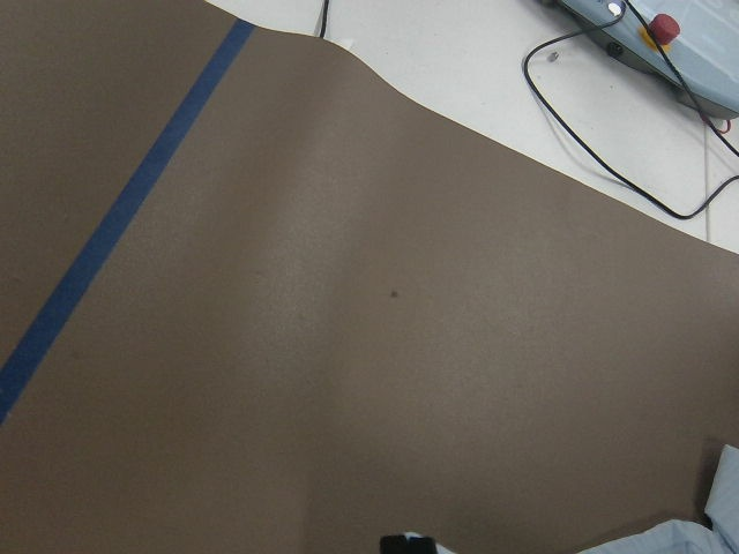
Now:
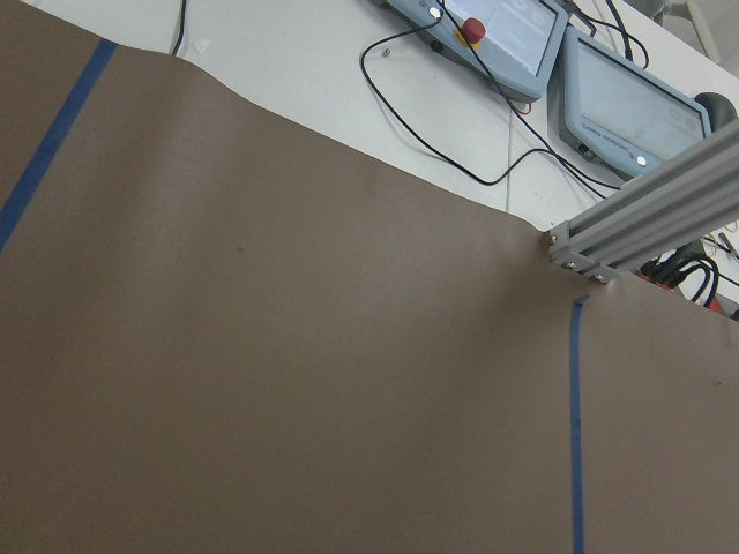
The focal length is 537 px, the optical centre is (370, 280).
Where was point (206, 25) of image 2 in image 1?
[349, 24]
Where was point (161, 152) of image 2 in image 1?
[300, 160]
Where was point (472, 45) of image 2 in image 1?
[662, 47]
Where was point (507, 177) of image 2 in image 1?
[706, 209]
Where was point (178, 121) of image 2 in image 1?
[323, 121]
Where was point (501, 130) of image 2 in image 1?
[695, 152]
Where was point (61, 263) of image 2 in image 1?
[164, 304]
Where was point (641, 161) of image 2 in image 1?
out of view
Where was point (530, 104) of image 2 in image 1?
[729, 121]
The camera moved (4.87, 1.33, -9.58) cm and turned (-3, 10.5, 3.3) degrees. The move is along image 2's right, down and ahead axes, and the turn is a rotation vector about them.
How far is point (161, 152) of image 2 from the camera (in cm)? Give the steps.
Same point in image 1: (300, 160)
Lens distortion: small
With the camera's turn undone = (300, 160) rotated by (3, -10.5, -3.3) degrees = (186, 132)
Shift in x = 186 − 161 = 25 px
Pixels from centre = 186 − 370 = -184 px
Depth = (focal length × move right − pixels from centre × move ahead) ÷ shift = (537 × 4.87 − (-184) × (-9.58)) ÷ 25 = (2615.19 − 1762.72) ÷ 25 = 852.47 ÷ 25 = 34.1 cm
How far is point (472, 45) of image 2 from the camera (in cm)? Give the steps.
Same point in image 1: (662, 47)
Lens distortion: small
With the camera's turn undone = (662, 47) rotated by (3, -10.5, -3.3) degrees = (537, 19)
Shift in x = 537 − 472 = 65 px
Pixels from centre = 537 − 370 = 167 px
Depth = (focal length × move right − pixels from centre × move ahead) ÷ shift = (537 × 4.87 − 167 × (-9.58)) ÷ 65 = (2615.19 − (-1599.86)) ÷ 65 = 4215.05 ÷ 65 = 64.8 cm
